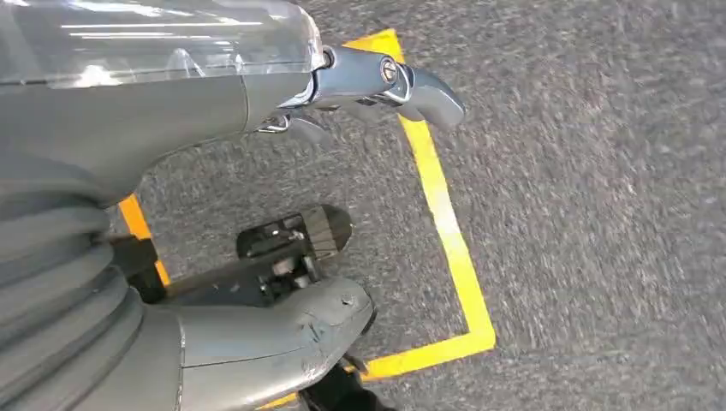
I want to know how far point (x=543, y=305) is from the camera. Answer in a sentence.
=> The camera is 758mm from point (x=543, y=305).
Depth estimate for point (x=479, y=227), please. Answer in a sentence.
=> I'd estimate 751mm.
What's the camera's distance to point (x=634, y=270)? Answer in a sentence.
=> I'd say 745mm.
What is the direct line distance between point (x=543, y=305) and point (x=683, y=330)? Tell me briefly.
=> About 296mm apart.
